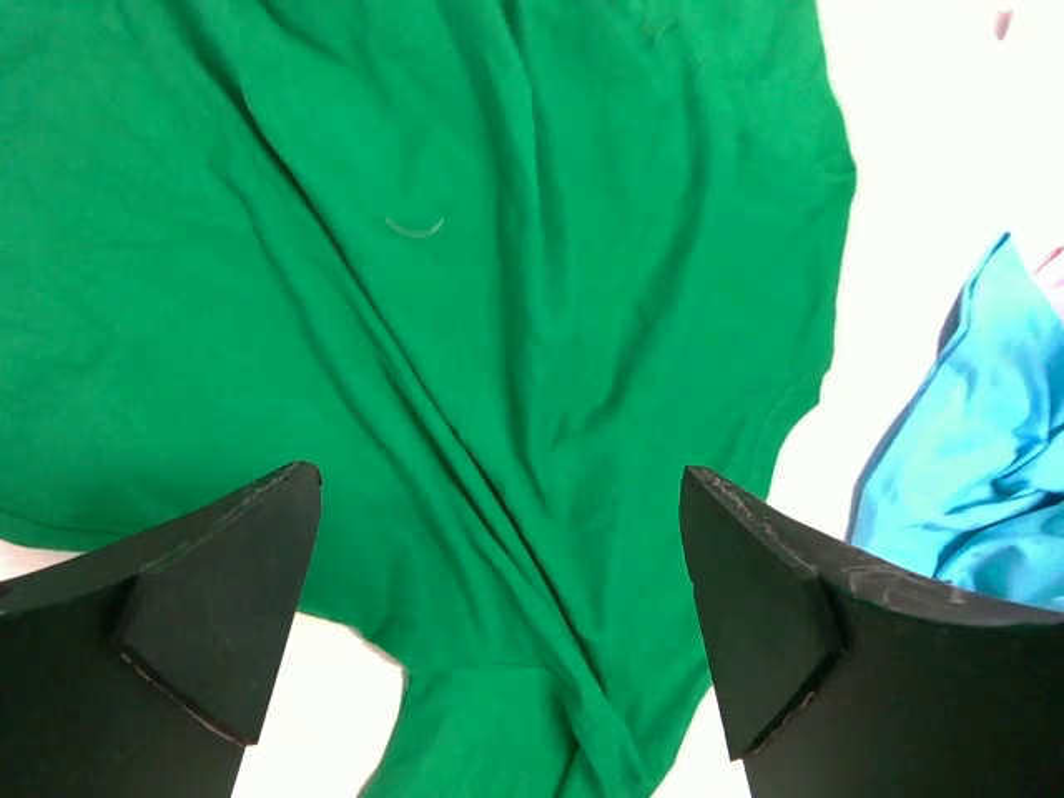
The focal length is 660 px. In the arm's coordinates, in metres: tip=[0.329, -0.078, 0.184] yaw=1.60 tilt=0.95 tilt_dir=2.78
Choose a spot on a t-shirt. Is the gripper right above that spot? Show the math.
T-shirt: at (499, 300)
Where the gripper would land: (341, 431)
Gap right in the picture ≈ 0.075 m
Gap up in the picture ≈ 0.062 m
Picture right, in the arm's axes = (cos(yaw), sin(yaw)) = (cos(1.60), sin(1.60)) = (-0.029, 1.000)
Picture up, in the arm's axes = (-sin(yaw), cos(yaw)) = (-1.000, -0.029)
Move = gap right * picture right + gap up * picture up = 0.075 * (-0.029, 1.000) + 0.062 * (-1.000, -0.029) = (-0.064, 0.073) m
New position = tip + move = (0.329, -0.078) + (-0.064, 0.073) = (0.265, -0.005) m
Distance to move = sqrt((-0.064)^2 + 0.073^2) = 0.097 m
Lined up (within 0.02 m)? 0.097 >= 0.02, so no
